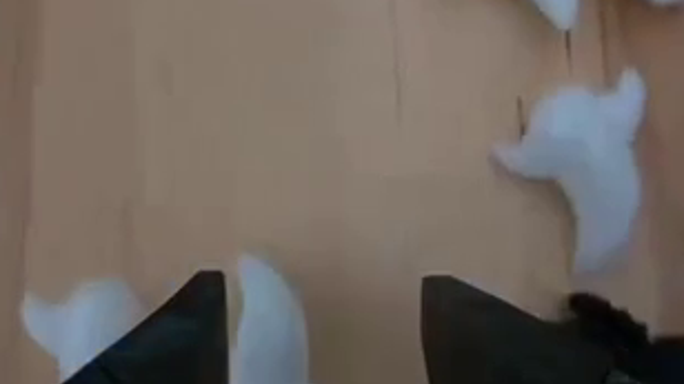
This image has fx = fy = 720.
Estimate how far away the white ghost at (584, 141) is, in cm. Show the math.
True span ≈ 2.6 cm
Endpoints: (551, 93), (636, 215)
Span in pixels = √((636 - 551)² + (215 - 93)²) = 149 px
Depth = focal length × true span / span in pixels = 720 × 2.6 / 149 = 12.6 cm
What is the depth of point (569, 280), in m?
0.126
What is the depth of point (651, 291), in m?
0.125
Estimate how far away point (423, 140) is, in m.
0.133
